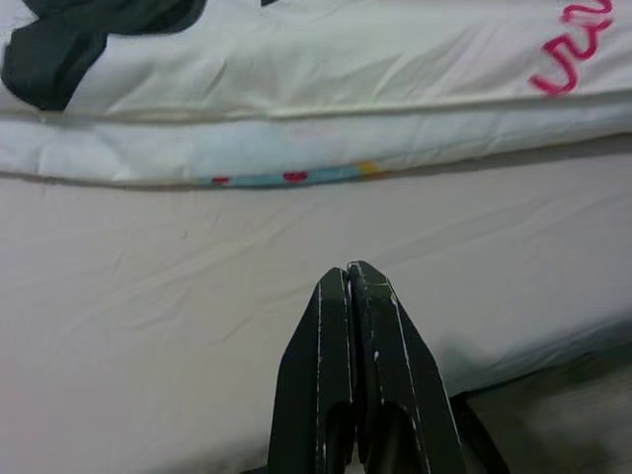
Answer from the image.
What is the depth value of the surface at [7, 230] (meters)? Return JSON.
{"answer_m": 0.254}
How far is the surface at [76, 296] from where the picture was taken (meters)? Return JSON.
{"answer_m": 0.236}
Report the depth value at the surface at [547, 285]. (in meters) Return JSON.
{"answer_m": 0.209}
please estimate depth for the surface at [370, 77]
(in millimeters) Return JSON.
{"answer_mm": 209}
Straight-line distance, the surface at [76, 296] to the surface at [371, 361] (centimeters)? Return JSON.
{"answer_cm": 22.6}
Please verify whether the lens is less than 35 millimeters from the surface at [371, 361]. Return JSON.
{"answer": false}
